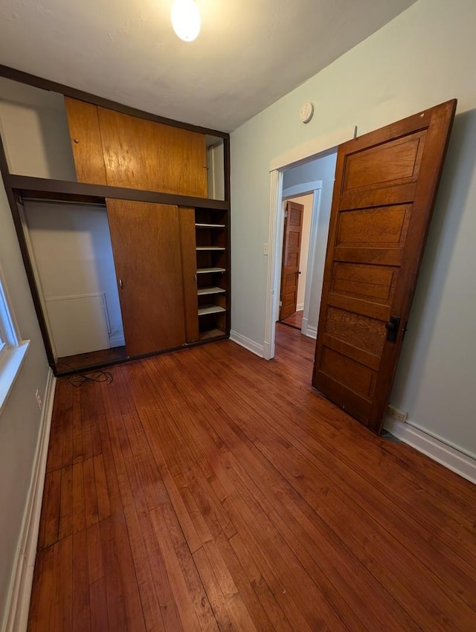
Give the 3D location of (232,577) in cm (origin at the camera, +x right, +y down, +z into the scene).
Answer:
(-2, 115, 103)

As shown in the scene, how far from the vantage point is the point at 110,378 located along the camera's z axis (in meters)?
2.51

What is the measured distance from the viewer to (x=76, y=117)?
7.00 ft

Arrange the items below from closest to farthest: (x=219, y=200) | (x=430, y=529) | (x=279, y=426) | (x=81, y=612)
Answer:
(x=81, y=612)
(x=430, y=529)
(x=279, y=426)
(x=219, y=200)

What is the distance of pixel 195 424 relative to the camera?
1.90 metres

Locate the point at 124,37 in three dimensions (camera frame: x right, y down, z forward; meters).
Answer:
(-0.74, -1.83, 1.53)

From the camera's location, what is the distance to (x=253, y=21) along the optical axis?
1424mm

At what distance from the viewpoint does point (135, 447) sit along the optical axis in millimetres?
1685

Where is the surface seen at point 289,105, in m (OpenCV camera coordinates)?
(0.47, -1.92, 2.13)

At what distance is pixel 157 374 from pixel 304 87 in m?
3.03

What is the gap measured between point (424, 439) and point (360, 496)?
0.67 m

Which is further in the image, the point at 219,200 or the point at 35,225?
the point at 219,200

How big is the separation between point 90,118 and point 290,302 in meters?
3.81

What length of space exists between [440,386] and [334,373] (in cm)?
72

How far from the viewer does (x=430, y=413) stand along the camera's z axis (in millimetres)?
1593

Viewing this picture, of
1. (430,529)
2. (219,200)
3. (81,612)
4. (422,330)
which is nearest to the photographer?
(81,612)

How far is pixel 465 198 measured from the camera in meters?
1.31

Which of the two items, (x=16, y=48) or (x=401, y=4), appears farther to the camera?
(x=16, y=48)

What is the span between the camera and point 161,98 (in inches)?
85.8

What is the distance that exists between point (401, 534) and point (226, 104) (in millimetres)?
3476

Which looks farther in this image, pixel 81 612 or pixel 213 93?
pixel 213 93

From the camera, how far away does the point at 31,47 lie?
1618 mm

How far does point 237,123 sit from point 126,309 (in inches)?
97.7
